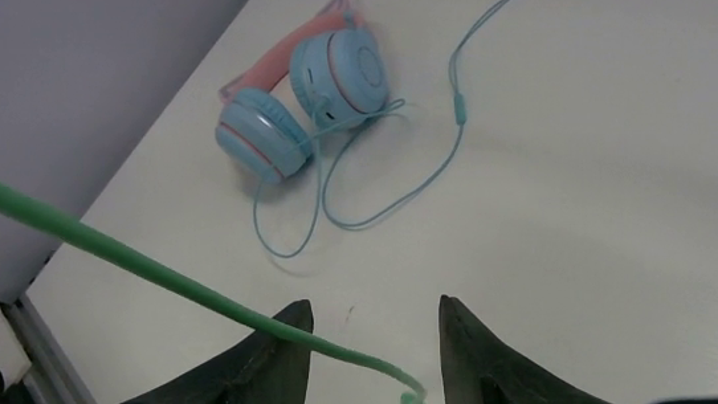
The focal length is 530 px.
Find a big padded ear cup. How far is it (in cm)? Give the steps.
Pixel: (256, 133)
Endpoints: (228, 105), (298, 168)
Span in pixels = sqrt((298 - 228)**2 + (168 - 105)**2) = 94 px
True span ~ 7.5 cm
Distance from the camera = focal length * true span / span in pixels = 530 * 7.5 / 94 = 42.3 cm
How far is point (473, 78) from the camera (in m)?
0.42
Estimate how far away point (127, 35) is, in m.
0.66
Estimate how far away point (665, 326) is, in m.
0.27
